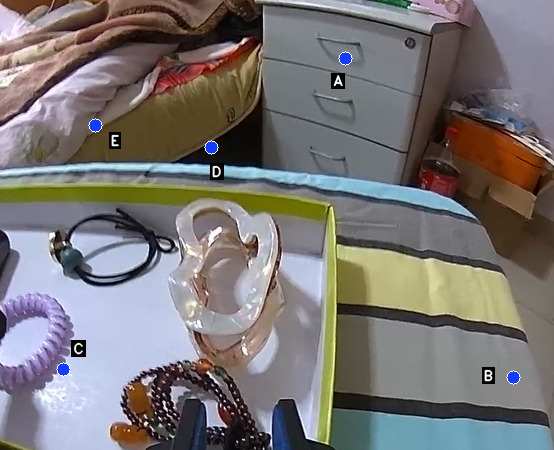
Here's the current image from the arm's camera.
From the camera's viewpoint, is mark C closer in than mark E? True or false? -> True
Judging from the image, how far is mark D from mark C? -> About 101.2 cm
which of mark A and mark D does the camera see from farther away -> Mark D
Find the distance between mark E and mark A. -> About 52.7 cm
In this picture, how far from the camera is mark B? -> About 16.6 cm
